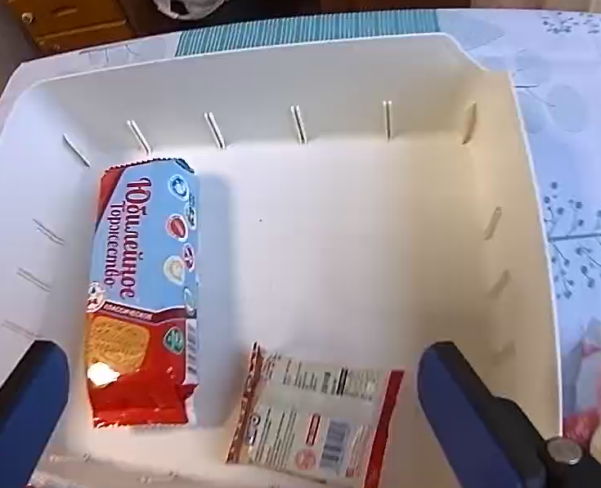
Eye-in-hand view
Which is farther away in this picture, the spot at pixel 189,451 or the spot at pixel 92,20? The spot at pixel 92,20
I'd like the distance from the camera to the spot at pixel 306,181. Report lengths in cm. 33 centimetres
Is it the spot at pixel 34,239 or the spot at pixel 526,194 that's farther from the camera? The spot at pixel 34,239
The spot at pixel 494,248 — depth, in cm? 27 centimetres
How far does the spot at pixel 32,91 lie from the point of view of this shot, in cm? 30 centimetres
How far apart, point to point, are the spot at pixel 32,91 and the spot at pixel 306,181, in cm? 20 centimetres
